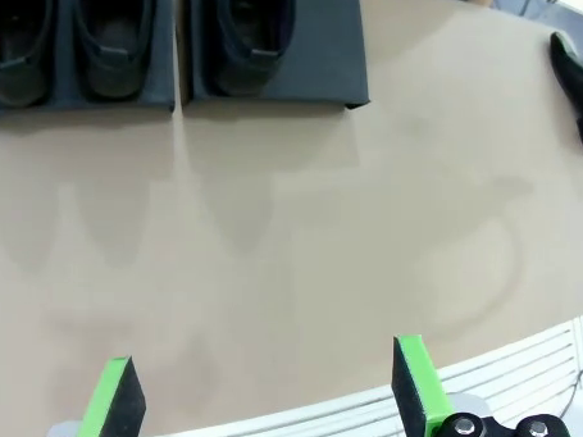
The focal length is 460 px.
* **deeper object, the spot at pixel x=338, y=71 vs the spot at pixel x=31, y=71:** The spot at pixel x=338, y=71
* **depth to the spot at pixel x=533, y=329:** 638 millimeters
* **depth order the spot at pixel x=570, y=288 vs the spot at pixel x=297, y=171 - farther:** The spot at pixel x=570, y=288
* **the spot at pixel x=5, y=156 camera range:** 444 millimeters
* **the spot at pixel x=533, y=329 ↔ the spot at pixel x=570, y=288 distance:** 127 millimeters
* **depth of the spot at pixel x=226, y=71:** 433 millimeters
